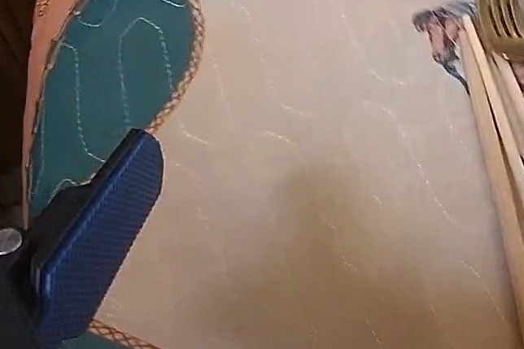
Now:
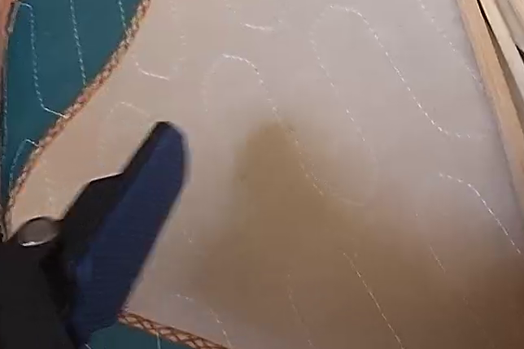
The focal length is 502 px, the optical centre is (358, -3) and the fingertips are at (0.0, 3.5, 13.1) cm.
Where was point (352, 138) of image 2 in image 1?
[376, 220]
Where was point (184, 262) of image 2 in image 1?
[222, 311]
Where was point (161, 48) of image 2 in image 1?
[206, 115]
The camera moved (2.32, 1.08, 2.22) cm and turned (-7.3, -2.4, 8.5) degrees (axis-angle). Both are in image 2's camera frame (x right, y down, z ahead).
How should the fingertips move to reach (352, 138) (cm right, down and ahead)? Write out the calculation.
In image 1: (376, 220)
Lens distortion: large, but it has little effect on this depth
Corrected for the turn = (376, 220) rotated by (7.3, 2.4, -8.5) degrees = (423, 142)
Parallax in x = 423 - 352 = 71 px
Pixels from centre = 423 - 358 = 65 px
Depth = (focal length * move right - pixels from centre * move ahead) / parallax = (502 * 2.32 - 65 * 2.22) / 71 = (1164.64 - 144.3) / 71 = 1020.34 / 71 = 14.4 cm
Right of the camera ~ -0.2 cm
Down from the camera ~ 4.2 cm
From the fingertips = (right, down, depth) - fingertips = (-0.2, 4.2, 14.4) - (0.0, 3.5, 13.1) = (-0.2, 0.7, 1.3) cm
Between the fingers? maybe
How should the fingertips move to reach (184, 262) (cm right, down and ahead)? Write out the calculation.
In image 1: (222, 311)
Lens distortion: too large to triangulate
Depth ~ 11.4 cm
Right of the camera ~ -4.6 cm
Down from the camera ~ 7.0 cm
From the fingertips = (right, down, depth) - fingertips = (-4.6, 7.0, 11.4) - (0.0, 3.5, 13.1) = (-4.6, 3.5, -1.7) cm
Between the fingers? no
